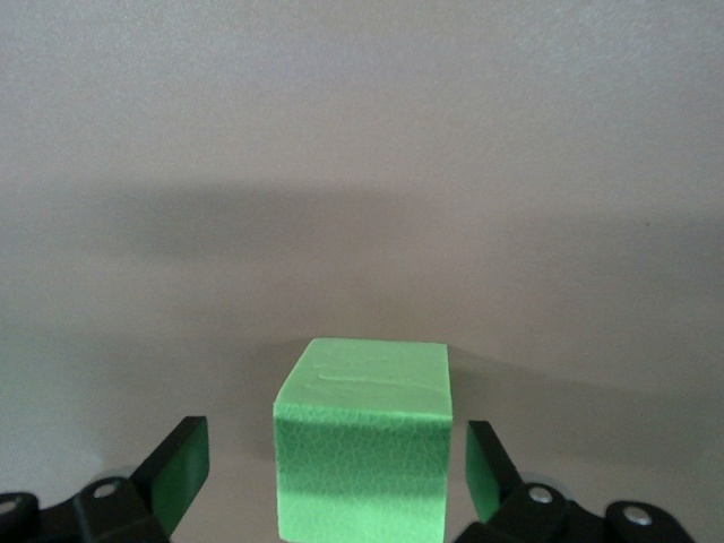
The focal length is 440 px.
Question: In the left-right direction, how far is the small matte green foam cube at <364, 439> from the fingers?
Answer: 1.0 cm right

